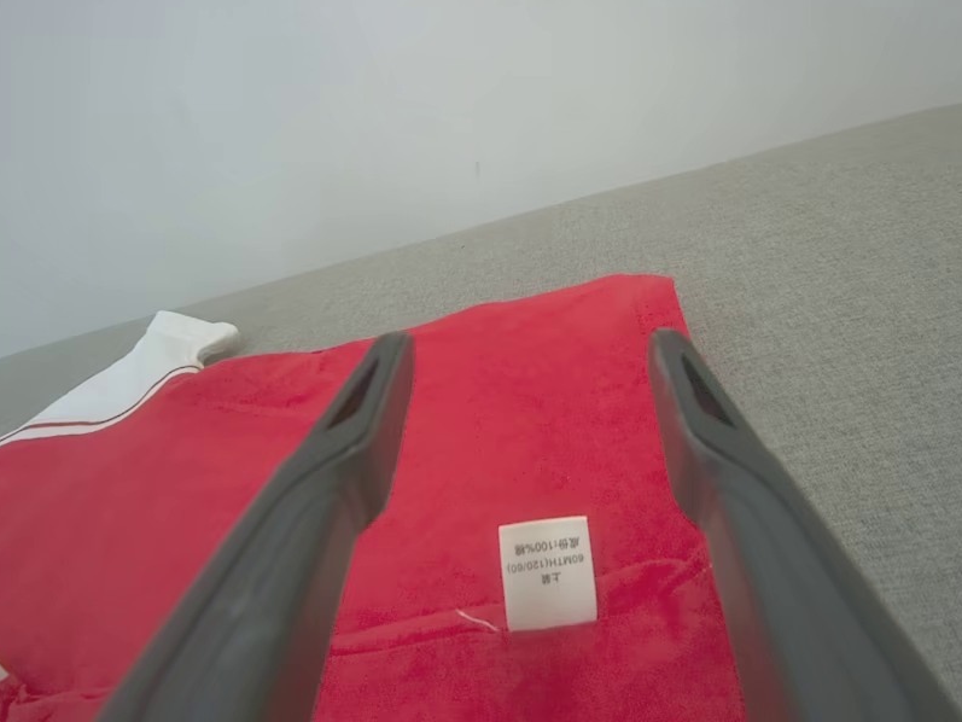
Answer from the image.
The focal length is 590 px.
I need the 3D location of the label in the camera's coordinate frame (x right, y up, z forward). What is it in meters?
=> (-0.002, -0.064, 0.160)
